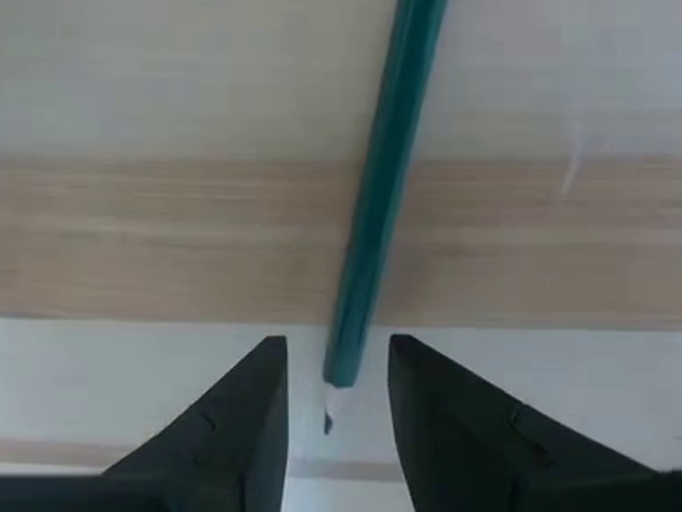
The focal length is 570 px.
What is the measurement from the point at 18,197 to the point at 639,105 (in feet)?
0.374

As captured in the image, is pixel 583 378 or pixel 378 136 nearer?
pixel 378 136

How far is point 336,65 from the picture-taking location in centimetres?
9.5

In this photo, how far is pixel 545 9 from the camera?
0.092 meters

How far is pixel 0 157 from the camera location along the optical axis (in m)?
0.102

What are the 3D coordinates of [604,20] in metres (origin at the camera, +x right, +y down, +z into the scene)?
(0.041, -0.037, 0.093)

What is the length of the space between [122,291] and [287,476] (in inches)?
2.37

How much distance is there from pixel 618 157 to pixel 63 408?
129mm

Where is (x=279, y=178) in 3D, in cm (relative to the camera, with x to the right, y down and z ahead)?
(-1.2, -1.4, 10.4)

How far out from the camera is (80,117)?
9.9 cm

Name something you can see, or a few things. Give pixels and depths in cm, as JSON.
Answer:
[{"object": "green pencil", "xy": [392, 148], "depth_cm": 9.9}]

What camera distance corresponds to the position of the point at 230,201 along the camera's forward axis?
10.6cm

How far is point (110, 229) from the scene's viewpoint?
108 millimetres

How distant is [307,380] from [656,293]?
0.071 meters

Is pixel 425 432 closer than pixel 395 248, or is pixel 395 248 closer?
pixel 425 432

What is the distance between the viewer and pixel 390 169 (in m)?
0.100

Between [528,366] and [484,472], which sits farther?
[528,366]

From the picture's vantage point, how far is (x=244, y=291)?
114mm
